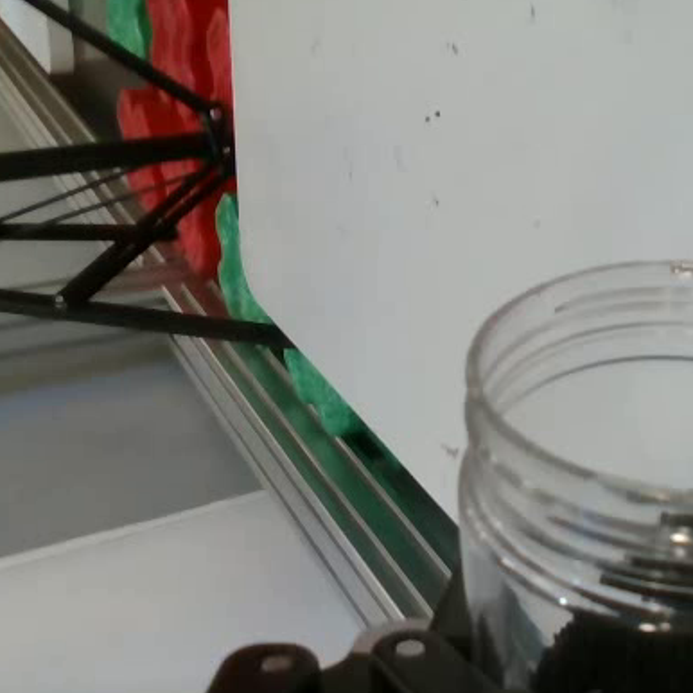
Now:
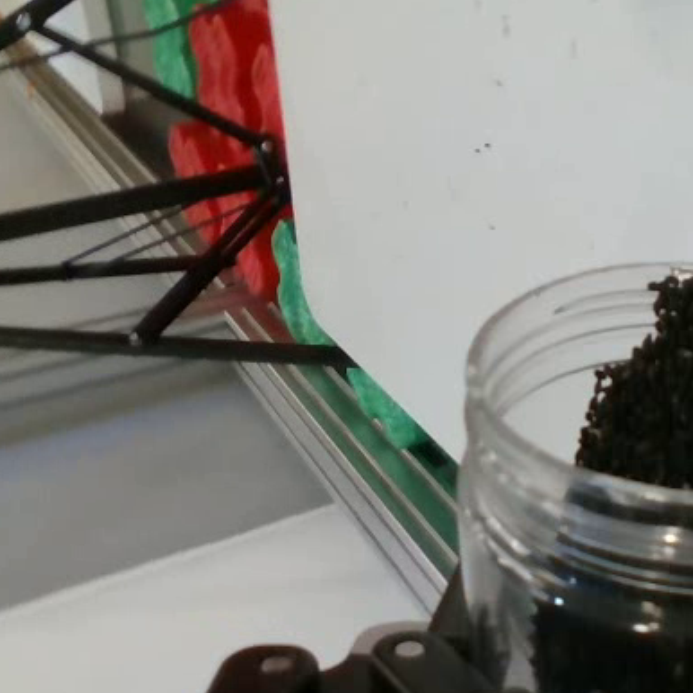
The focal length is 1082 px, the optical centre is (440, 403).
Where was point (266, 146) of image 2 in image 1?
[215, 114]
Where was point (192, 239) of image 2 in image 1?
[132, 208]
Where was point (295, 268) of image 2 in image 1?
[237, 244]
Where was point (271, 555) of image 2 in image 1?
[194, 539]
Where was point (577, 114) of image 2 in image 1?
[535, 88]
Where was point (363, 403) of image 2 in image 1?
[298, 387]
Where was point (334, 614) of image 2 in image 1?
[255, 604]
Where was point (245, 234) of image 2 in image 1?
[185, 203]
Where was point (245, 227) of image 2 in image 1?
[185, 196]
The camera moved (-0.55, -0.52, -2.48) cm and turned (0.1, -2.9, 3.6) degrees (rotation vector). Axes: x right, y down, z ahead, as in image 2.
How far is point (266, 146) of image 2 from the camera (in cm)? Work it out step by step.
Match in image 1: (215, 114)
Lens distortion: small
With the camera's turn undone = (215, 114) rotated by (-0.1, 2.9, -3.6) degrees = (254, 132)
Shift in y = 132 − 146 = -14 px
Pixels from centre = 132 − 403 = -271 px
Depth = (focal length × move down − pixels from centre × move ahead) / shift = (1082 × (-0.52) − (-271) × (-2.48)) / (-14) = (-562.64 − 672.08) / (-14) = -1234.72 / (-14) = 88.2 cm
